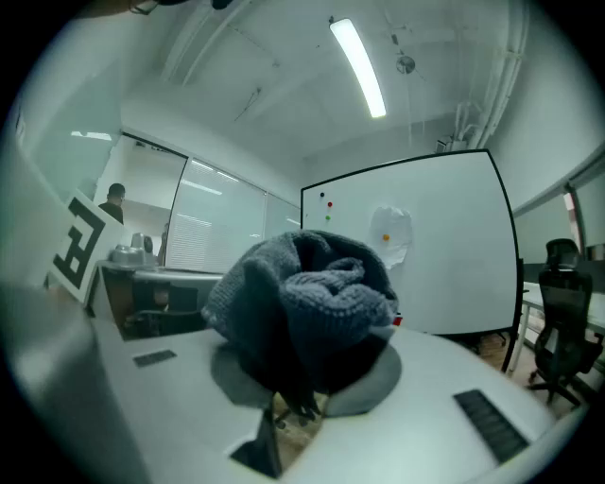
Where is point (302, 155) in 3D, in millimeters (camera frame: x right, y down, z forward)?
(-99, -2149, 3190)

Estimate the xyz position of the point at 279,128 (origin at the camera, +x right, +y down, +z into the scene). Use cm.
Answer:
(-54.5, -226.6, 234.9)

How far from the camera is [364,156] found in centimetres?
256.1

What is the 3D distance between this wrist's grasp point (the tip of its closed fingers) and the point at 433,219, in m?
0.738

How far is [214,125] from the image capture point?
4.958 feet

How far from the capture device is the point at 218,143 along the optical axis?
161.9 cm

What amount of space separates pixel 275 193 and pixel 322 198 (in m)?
1.881

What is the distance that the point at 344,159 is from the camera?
9.184 ft

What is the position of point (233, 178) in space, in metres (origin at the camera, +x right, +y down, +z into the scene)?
(-1.063, -0.945, 1.848)

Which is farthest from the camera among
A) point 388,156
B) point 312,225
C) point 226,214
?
point 388,156

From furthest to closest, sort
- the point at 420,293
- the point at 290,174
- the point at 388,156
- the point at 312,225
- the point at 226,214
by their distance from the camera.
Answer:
the point at 290,174, the point at 388,156, the point at 226,214, the point at 312,225, the point at 420,293

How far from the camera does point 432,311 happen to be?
47.5 centimetres

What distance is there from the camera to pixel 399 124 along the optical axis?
1996 mm

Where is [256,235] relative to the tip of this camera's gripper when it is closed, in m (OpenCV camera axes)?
(-0.781, -0.164, 2.060)

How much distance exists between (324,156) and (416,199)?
308.0cm

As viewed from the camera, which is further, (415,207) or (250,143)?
(250,143)

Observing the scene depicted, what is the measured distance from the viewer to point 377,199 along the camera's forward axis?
691 millimetres

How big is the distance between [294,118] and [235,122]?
41.27 inches

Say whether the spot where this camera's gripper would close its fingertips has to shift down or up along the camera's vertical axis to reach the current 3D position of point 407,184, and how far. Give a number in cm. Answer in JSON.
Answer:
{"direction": "up", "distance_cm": 34.7}

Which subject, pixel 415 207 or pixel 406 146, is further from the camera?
pixel 406 146

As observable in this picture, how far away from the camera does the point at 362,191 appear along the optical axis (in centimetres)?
74.6

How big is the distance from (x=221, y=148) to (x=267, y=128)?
121.2 cm

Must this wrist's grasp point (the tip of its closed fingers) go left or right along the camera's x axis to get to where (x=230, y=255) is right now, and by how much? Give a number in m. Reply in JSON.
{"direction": "left", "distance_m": 1.027}

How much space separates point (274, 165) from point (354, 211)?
2.357 metres

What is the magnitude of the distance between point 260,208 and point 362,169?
1856mm

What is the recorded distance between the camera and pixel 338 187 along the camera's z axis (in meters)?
0.834

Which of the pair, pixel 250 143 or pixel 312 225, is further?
pixel 250 143
